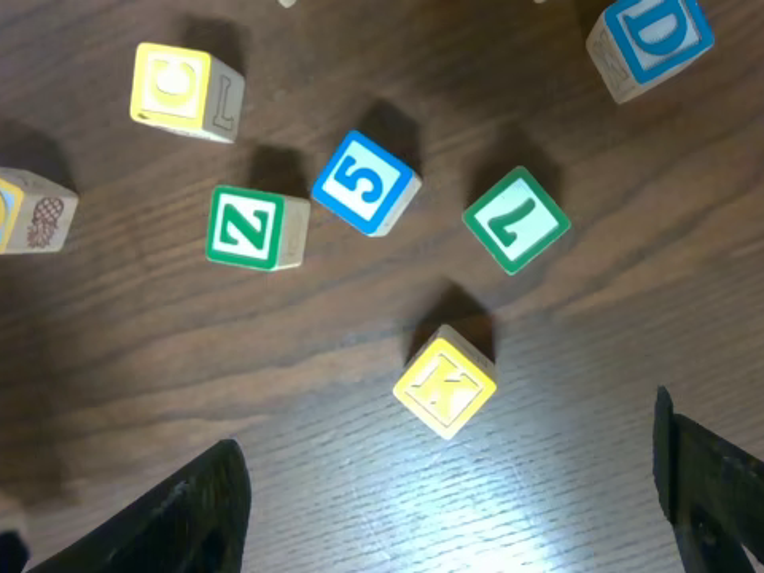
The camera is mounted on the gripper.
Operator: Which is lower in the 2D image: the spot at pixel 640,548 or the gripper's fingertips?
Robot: In the 2D image, the spot at pixel 640,548 appears lower than the gripper's fingertips.
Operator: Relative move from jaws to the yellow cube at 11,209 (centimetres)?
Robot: 17.4 cm left, 1.2 cm up and 13.0 cm forward to reach the yellow cube at 11,209.
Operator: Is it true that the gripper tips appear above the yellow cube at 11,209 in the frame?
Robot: No.
